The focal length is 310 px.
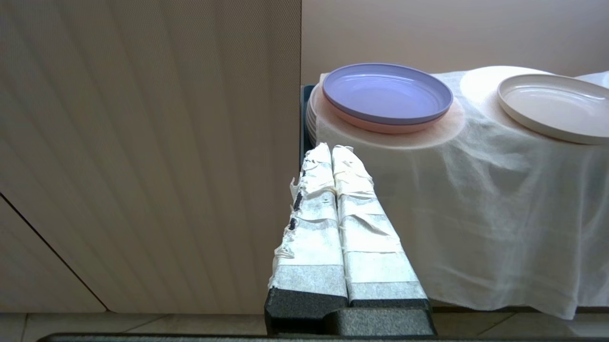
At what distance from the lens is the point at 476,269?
1.655ft

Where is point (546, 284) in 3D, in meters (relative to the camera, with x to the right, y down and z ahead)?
(0.400, 0.180, 0.513)

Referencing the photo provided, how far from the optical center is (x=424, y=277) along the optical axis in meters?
0.502

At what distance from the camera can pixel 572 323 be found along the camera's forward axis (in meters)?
0.730

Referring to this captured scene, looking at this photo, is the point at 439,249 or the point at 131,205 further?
the point at 439,249

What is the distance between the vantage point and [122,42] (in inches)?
11.08

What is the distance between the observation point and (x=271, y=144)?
359 mm

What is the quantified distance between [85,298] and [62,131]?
45.5 cm

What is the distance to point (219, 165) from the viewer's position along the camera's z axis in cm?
38.2

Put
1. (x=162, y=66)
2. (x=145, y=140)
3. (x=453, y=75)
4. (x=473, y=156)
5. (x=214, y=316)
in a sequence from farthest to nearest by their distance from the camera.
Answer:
(x=214, y=316)
(x=453, y=75)
(x=473, y=156)
(x=145, y=140)
(x=162, y=66)

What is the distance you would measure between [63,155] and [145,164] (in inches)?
3.84

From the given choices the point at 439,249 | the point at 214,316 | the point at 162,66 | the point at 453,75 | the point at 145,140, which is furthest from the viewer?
the point at 214,316

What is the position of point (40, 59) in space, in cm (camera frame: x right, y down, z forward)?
(-25.3, -11.2, 29.5)

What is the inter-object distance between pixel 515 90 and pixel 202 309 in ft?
2.429

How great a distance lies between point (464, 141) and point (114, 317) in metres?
0.796

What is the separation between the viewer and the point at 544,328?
0.721 metres

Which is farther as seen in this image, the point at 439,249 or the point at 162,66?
the point at 439,249

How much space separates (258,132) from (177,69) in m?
0.103

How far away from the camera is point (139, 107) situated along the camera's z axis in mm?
328

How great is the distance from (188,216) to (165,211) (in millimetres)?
32

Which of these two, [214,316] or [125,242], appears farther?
[214,316]

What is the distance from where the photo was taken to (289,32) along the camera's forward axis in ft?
0.905

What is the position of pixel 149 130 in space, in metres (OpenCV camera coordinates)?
(-0.175, -0.052, 0.348)
